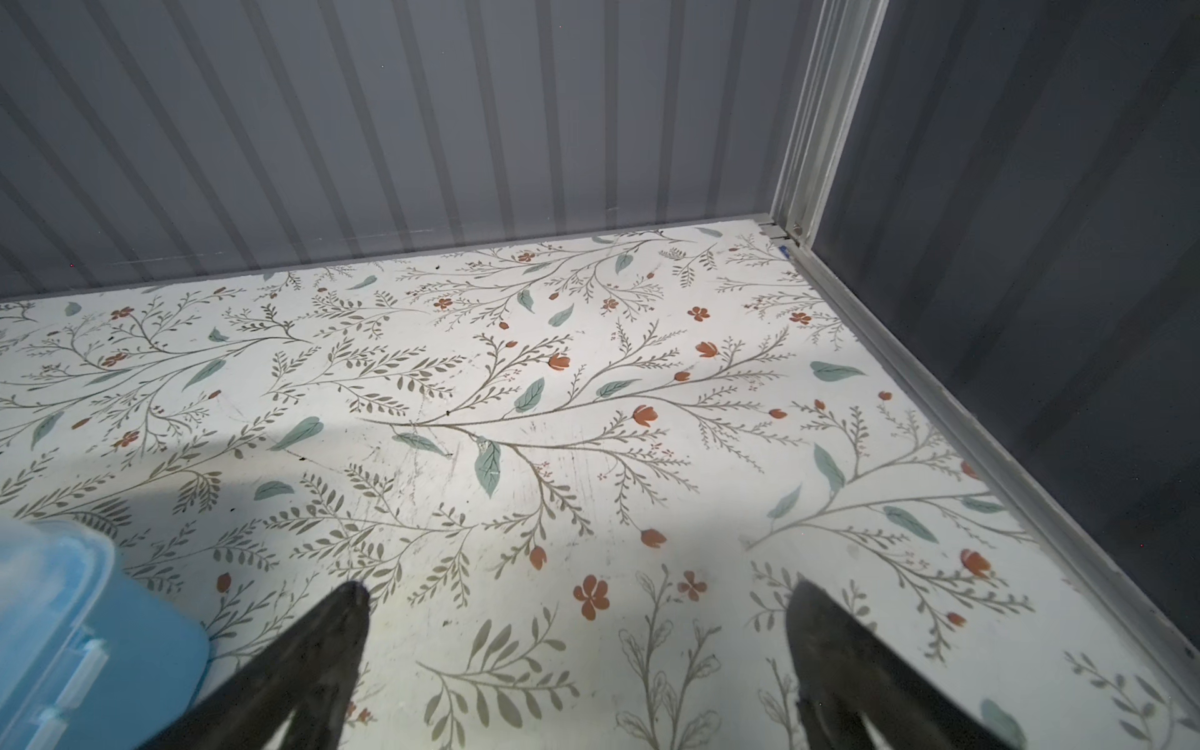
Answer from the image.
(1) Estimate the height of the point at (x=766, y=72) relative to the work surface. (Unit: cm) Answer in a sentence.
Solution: Measured up from the work surface, the point at (x=766, y=72) is at 11.2 cm.
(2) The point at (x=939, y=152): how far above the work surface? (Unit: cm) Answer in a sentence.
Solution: Measured up from the work surface, the point at (x=939, y=152) is at 8.6 cm.
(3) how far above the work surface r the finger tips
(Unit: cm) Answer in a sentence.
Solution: To bring its tips level with the work surface, the hand must descend 10.2 cm.
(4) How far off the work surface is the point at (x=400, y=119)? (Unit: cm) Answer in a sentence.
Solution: Measured up from the work surface, the point at (x=400, y=119) is at 10.4 cm.
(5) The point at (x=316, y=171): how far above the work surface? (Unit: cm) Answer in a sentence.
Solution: Relative to the work surface, the height of the point at (x=316, y=171) is 7.0 cm.
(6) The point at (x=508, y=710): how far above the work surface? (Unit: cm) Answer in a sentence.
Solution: Relative to the work surface, the height of the point at (x=508, y=710) is 0.0 cm.
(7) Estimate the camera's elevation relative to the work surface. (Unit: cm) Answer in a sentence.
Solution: The camera is 20.3 cm above the work surface.
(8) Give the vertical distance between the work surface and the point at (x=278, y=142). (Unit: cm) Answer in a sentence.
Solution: The point at (x=278, y=142) is 9.6 cm above the work surface.
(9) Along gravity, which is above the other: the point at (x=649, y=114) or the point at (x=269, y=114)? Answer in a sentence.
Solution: Of the point at (x=649, y=114) and the point at (x=269, y=114), the point at (x=269, y=114) is higher.
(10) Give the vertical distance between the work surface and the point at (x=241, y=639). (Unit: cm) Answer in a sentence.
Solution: Relative to the work surface, the height of the point at (x=241, y=639) is 0.0 cm.
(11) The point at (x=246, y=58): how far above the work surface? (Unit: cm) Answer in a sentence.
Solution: Measured up from the work surface, the point at (x=246, y=58) is at 15.7 cm.
